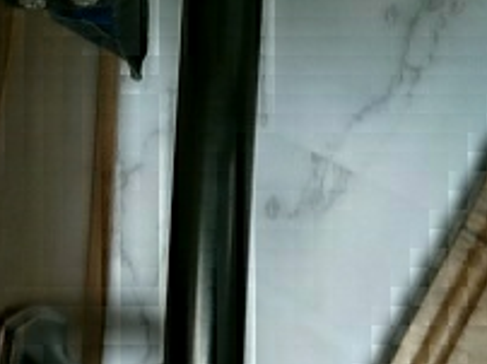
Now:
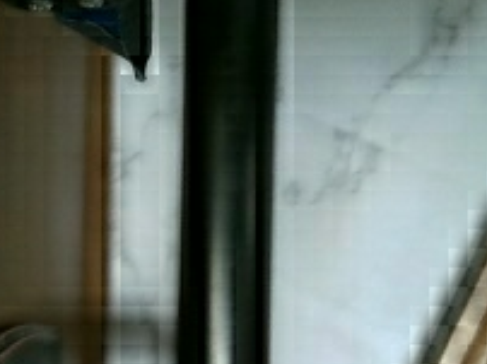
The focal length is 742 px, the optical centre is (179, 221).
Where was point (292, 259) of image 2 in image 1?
[271, 266]
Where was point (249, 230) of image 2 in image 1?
[231, 234]
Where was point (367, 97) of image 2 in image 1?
[341, 127]
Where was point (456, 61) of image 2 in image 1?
[420, 99]
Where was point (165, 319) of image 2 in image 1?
[159, 316]
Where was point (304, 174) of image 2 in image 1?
[283, 191]
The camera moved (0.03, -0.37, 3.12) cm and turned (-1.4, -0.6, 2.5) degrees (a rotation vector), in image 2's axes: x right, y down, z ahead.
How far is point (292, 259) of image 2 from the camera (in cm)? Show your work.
In image 1: (271, 266)
Lens distortion: small
With the camera's turn undone = (271, 266) rotated by (1.4, 0.6, -2.5) degrees = (280, 244)
Shift in y = 244 - 259 = -15 px
Pixels from centre = 244 - 221 = 23 px
Depth = (focal length * move down - pixels from centre * move ahead) / shift = (742 * (-0.37) - 23 * 3.12) / (-15) = (-274.54 - 71.76) / (-15) = -346.3 / (-15) = 23.1 cm
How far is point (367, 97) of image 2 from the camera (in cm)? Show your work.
In image 1: (341, 127)
Lens distortion: small
With the camera's turn undone = (341, 127) rotated by (1.4, 0.6, -2.5) degrees = (345, 101)
Shift in x = 345 - 367 = -22 px
Pixels from centre = 345 - 179 = 166 px
Depth = (focal length * move right - pixels from centre * move ahead) / shift = (742 * 0.03 - 166 * 3.12) / (-22) = (22.26 - 517.92) / (-22) = -495.66 / (-22) = 22.5 cm
